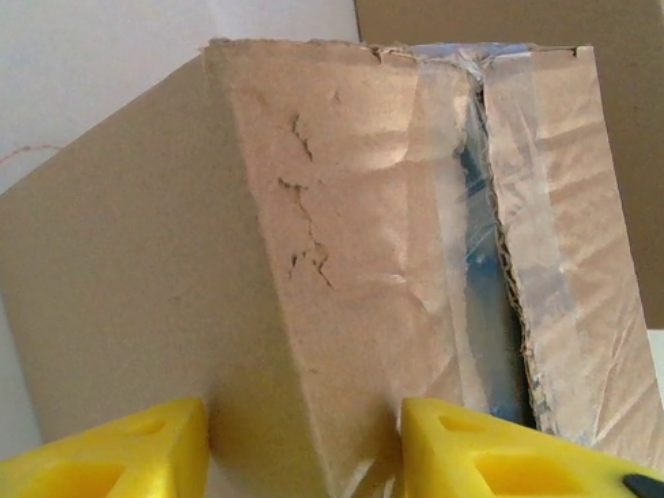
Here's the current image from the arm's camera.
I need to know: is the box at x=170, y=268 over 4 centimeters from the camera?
Yes

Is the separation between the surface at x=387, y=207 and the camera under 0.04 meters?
No

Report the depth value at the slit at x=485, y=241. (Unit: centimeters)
Maybe 10.9 centimeters.

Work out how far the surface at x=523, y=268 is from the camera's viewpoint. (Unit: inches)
About 4.5 inches from the camera.

